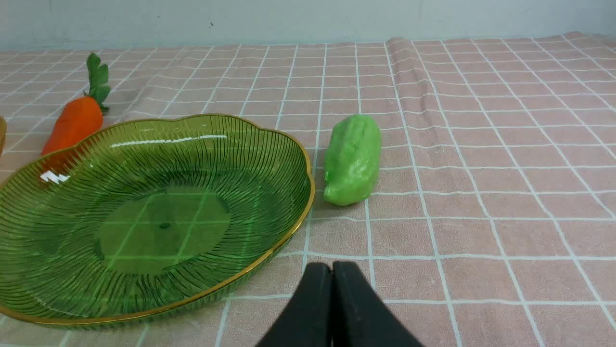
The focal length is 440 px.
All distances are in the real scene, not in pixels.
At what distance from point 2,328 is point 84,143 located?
159 millimetres

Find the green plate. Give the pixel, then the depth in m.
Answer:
(293, 145), 0.367 m

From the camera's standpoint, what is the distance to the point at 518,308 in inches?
10.55

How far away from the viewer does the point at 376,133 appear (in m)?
0.374

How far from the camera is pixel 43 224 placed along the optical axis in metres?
0.336

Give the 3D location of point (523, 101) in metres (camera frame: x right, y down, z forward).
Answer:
(0.231, -0.089, 0.491)

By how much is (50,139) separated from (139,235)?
0.160 meters

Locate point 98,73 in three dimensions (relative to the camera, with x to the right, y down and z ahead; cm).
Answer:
(-26.0, -12.9, 52.2)

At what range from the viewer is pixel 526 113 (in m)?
0.472

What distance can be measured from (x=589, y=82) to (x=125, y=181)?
1.737 feet

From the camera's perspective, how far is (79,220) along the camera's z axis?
34.7 centimetres

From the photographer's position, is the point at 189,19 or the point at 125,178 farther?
the point at 189,19

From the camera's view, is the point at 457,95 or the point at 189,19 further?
the point at 189,19

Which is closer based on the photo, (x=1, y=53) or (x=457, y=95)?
(x=457, y=95)

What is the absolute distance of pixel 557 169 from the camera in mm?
387

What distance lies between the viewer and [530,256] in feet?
0.992

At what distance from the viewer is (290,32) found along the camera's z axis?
66.9 cm

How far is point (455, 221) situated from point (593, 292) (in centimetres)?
9.7
